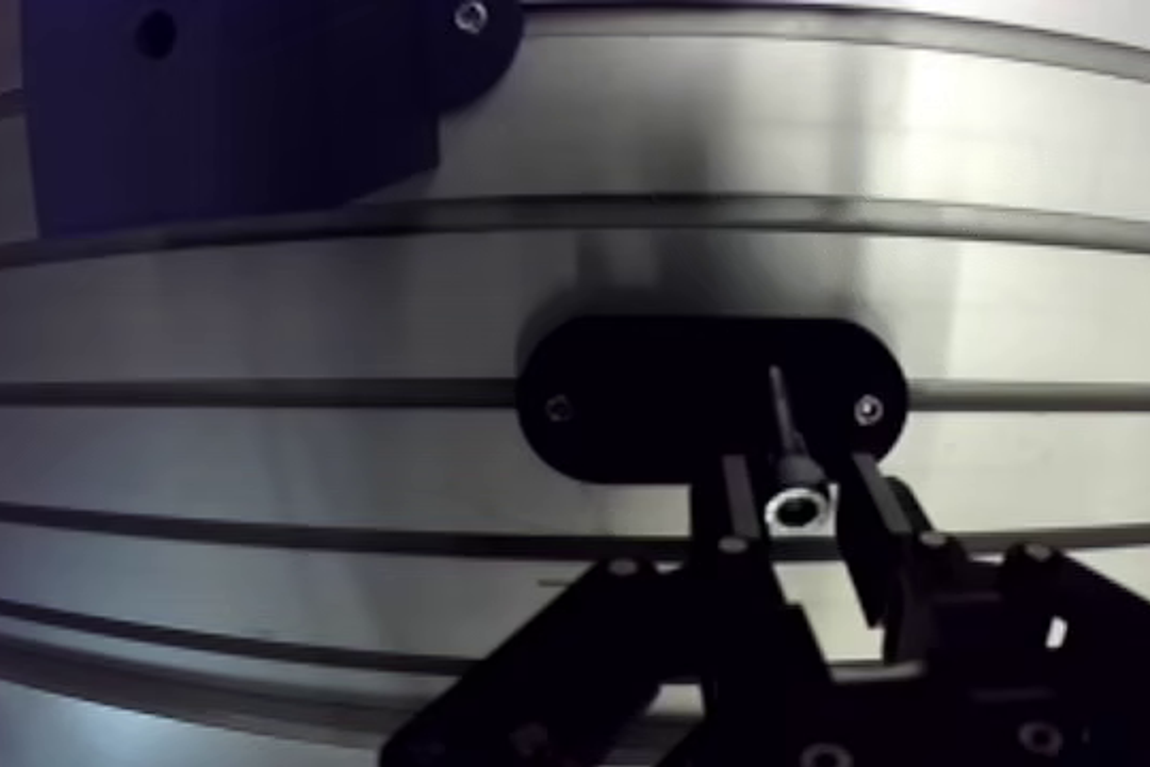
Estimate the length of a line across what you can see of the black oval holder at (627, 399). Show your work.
Physical size ≈ 10.5 cm
Opposite edges: (514, 400), (908, 400)
Size in the image = 908 - 514 = 394 px
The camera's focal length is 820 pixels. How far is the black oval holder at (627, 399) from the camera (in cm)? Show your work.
Depth = focal length * physical size / size in the image = 820 * 10.5 / 394 = 21.9 cm
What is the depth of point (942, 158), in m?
0.195
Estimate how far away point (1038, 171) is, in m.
0.195
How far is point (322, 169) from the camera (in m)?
0.132
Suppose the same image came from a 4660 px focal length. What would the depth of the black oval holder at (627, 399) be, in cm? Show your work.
Depth = focal length * physical size / size in the image = 4660 * 10.5 / 394 = 124.2 cm
